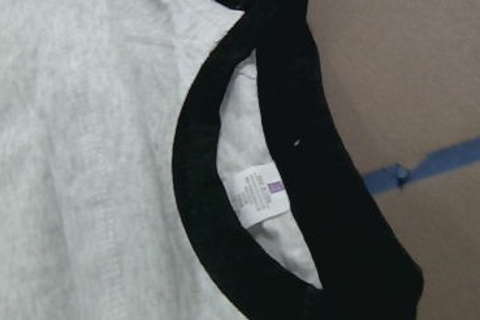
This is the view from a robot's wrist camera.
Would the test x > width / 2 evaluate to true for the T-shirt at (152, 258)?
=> no
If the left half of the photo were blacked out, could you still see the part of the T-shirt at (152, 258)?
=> no
